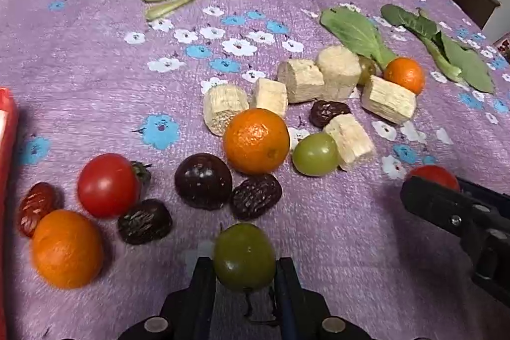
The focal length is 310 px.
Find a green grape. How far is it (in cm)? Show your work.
Location: (315, 156)
Opposite edges: (293, 163), (337, 148)
Size in the image = √((337 - 293)² + (163 - 148)²) = 46 px
Actual size ≈ 2.6 cm
Distance from the camera = focal length · actual size / size in the image = 310 · 2.6 / 46 = 17.5 cm
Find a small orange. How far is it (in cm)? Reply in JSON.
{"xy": [403, 70], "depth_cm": 20.3}
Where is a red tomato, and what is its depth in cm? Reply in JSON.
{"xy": [108, 187], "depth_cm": 13.1}
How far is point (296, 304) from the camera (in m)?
0.090
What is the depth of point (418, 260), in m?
0.156
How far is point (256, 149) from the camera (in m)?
0.150
